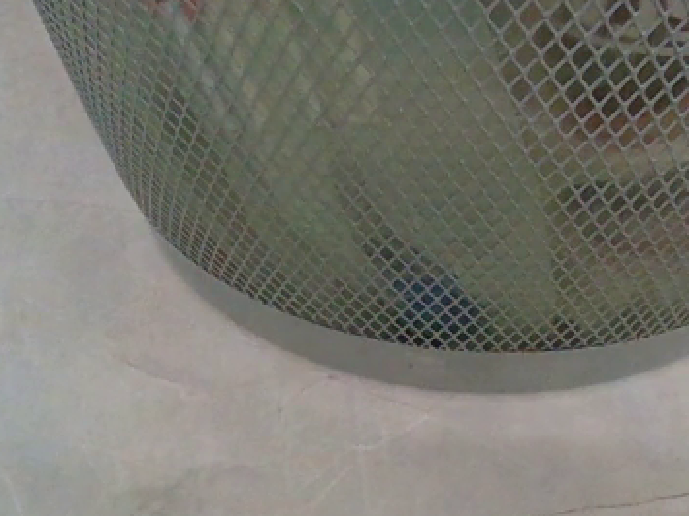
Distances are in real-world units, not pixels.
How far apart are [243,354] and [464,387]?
0.178 feet

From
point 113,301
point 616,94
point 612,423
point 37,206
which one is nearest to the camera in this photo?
point 616,94

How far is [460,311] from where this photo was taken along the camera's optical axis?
15.0 cm

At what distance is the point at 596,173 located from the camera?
0.118m

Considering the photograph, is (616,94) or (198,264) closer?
(616,94)

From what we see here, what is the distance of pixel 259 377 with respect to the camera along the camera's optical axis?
182mm

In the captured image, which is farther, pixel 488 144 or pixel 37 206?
pixel 37 206

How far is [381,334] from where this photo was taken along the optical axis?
0.162 metres

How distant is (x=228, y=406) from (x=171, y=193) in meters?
0.050

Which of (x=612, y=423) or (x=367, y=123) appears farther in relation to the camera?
(x=612, y=423)

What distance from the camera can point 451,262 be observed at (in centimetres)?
13.8

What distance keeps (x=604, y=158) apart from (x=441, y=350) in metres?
0.061

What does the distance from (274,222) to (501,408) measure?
6.7cm

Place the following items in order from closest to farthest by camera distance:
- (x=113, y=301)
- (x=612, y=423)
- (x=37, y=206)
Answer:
(x=612, y=423) < (x=113, y=301) < (x=37, y=206)

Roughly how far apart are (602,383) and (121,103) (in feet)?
0.387

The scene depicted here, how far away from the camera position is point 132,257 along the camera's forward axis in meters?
0.213

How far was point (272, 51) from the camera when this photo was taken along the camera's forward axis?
4.48 inches

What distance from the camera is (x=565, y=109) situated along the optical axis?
0.108m

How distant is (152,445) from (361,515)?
5.0 cm

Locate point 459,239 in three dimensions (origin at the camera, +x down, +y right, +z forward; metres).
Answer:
(-0.003, 0.020, 0.133)

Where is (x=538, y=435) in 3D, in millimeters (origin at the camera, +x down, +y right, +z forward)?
(39, 43, 163)

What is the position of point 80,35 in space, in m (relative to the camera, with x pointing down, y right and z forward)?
(-0.038, -0.045, 0.142)

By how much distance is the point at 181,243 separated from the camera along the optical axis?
0.589 feet
